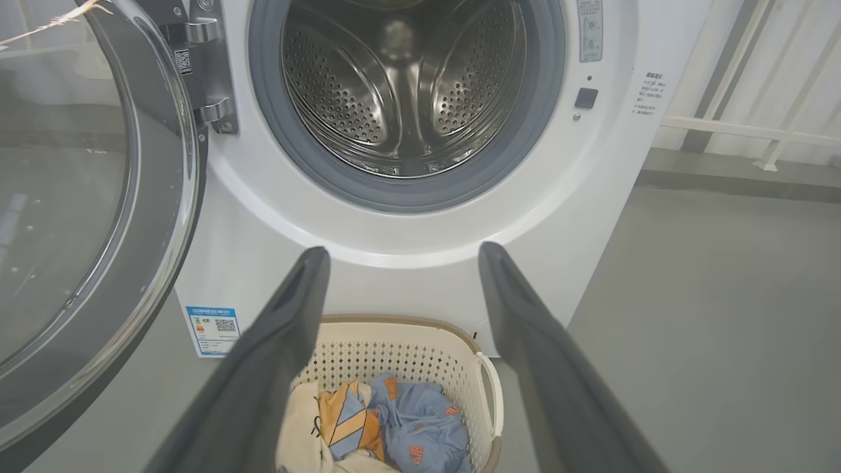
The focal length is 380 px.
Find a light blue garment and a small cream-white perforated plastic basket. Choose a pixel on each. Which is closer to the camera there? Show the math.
Light blue garment: at (426, 435), depth ≈ 44.0 cm
Small cream-white perforated plastic basket: at (369, 345), depth ≈ 53.3 cm
Comparison: 44.0 < 53.3
Answer: light blue garment
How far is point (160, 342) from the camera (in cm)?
59.2
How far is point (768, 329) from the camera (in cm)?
75.7
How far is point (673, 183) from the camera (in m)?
1.32
